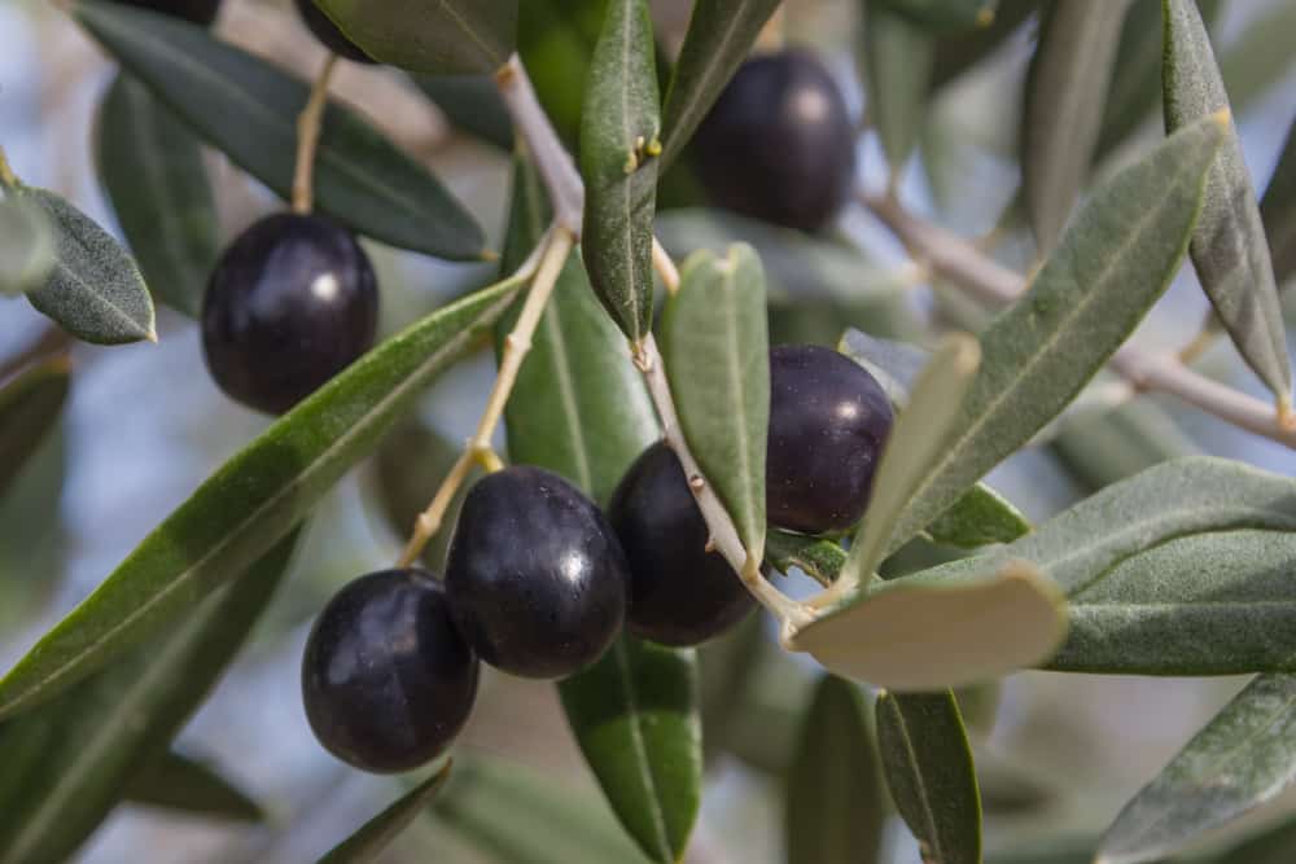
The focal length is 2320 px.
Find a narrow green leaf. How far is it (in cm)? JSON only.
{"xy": [1073, 312], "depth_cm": 18.7}
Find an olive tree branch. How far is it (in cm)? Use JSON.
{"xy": [647, 350], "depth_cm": 21.0}
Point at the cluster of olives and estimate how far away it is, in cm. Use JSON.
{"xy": [577, 574], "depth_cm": 20.8}
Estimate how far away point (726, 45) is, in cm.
20.8
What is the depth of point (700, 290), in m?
0.175
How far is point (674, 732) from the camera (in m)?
0.240
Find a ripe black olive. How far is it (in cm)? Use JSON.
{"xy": [534, 574], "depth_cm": 20.7}
